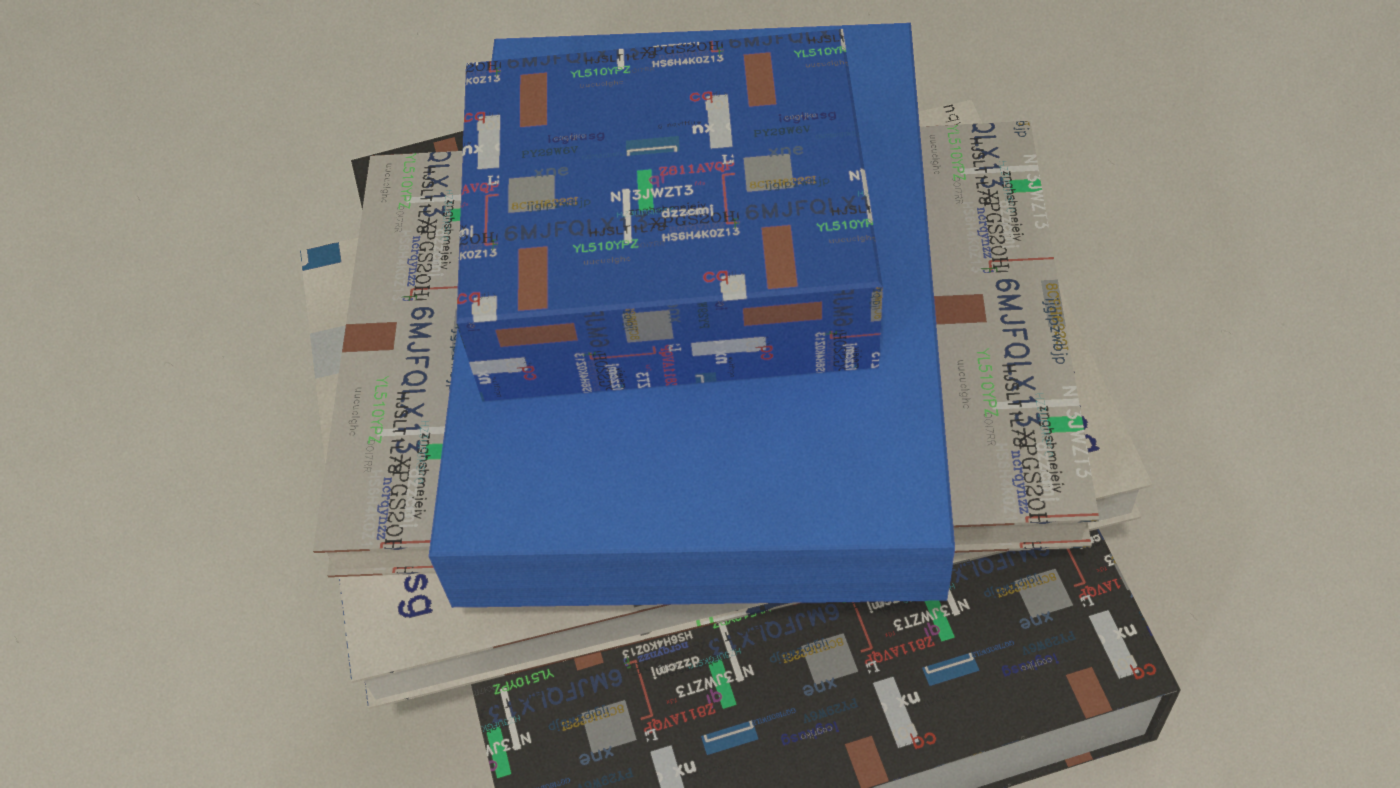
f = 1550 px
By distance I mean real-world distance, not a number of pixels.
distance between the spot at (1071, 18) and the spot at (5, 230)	35 cm.
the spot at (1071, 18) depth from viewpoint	52 cm.
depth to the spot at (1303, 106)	49 cm.
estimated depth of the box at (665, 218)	33 cm.
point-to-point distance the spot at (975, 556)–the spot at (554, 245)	13 cm.
